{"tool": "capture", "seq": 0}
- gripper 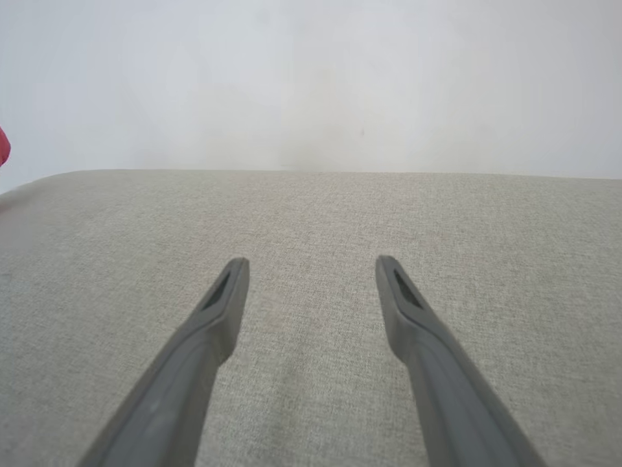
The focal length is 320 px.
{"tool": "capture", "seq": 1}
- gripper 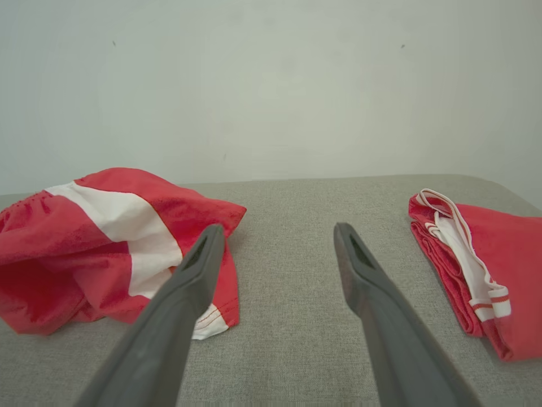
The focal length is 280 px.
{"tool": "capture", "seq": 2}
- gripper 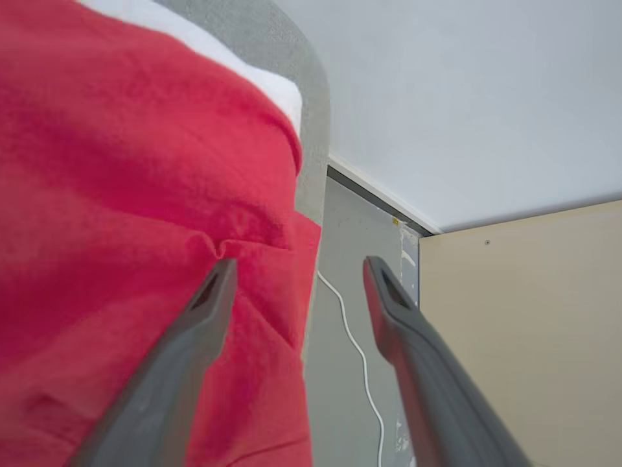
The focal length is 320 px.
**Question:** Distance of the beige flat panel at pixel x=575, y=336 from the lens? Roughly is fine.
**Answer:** 57 cm

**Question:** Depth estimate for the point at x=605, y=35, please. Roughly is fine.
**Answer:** 41 cm

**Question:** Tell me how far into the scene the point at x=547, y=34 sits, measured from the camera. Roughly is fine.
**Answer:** 43 cm

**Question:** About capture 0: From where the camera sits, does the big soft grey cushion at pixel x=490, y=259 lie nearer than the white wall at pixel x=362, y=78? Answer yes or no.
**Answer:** Yes

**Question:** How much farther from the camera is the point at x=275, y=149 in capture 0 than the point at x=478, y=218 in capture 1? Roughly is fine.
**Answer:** 32 cm

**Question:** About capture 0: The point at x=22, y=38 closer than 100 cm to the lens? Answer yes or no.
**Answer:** Yes

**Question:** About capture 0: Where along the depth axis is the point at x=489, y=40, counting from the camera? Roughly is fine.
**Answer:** 42 cm

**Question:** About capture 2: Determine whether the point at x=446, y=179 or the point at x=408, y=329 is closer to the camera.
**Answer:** The point at x=408, y=329

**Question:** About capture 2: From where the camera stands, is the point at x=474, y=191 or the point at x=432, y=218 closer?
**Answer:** The point at x=474, y=191

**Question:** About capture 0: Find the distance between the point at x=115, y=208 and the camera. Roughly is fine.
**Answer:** 33 cm

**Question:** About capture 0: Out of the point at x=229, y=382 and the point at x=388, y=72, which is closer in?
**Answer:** The point at x=229, y=382

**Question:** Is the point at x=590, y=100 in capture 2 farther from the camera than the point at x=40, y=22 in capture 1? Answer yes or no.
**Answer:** No

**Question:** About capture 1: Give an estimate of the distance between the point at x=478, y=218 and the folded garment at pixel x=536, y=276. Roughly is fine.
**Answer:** 8 cm

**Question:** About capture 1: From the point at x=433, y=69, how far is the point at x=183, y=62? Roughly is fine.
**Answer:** 51 cm

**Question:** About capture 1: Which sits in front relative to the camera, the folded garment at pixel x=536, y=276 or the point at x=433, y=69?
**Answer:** The folded garment at pixel x=536, y=276

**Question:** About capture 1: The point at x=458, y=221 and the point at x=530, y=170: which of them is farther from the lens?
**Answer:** The point at x=530, y=170

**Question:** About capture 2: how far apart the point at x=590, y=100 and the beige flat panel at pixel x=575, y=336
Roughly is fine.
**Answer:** 41 cm

